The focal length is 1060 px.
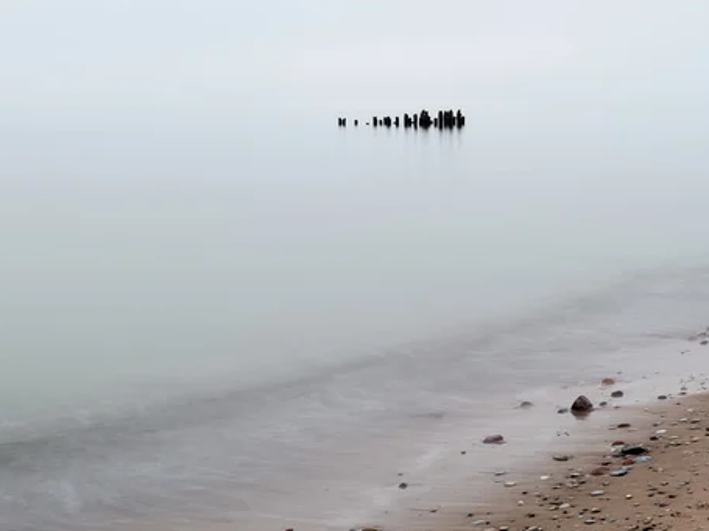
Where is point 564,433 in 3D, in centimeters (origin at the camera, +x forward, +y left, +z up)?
(1647, -325, -260)

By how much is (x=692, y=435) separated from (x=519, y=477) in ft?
8.87

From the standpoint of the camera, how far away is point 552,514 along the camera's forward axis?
12908 mm

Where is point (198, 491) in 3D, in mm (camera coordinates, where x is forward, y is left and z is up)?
(15280, 2236, -3241)

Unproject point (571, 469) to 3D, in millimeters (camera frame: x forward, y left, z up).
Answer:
(14714, -2986, -2813)

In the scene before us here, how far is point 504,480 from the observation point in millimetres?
14663

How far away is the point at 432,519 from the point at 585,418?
4.74 m

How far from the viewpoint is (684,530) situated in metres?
11.4

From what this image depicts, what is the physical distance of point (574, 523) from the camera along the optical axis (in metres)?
12.3

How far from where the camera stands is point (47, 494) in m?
15.3

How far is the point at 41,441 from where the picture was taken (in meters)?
17.8

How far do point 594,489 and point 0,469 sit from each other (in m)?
8.94

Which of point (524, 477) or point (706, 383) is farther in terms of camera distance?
point (706, 383)

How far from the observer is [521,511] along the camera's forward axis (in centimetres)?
1329

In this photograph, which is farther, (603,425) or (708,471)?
(603,425)

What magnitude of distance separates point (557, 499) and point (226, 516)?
4.37 metres

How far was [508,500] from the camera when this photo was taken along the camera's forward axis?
13.8m

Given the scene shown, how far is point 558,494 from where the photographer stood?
13697mm

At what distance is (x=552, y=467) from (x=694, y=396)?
4.12 metres

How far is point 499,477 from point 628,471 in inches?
69.5
